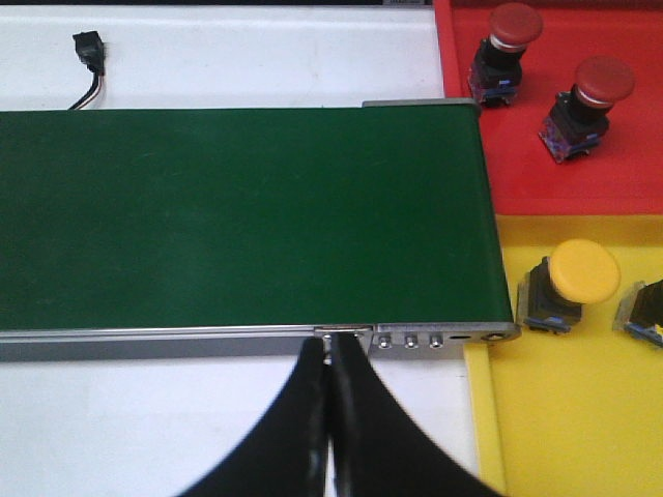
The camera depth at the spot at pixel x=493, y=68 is 38.8 centimetres.
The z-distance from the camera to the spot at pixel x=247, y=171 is 31.8 centimetres.
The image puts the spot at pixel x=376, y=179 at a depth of 31.6 centimetres.
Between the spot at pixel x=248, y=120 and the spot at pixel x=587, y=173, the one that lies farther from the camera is the spot at pixel x=587, y=173.
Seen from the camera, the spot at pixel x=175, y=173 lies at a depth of 31.7 centimetres.
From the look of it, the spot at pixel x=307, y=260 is 29.3 centimetres from the camera.
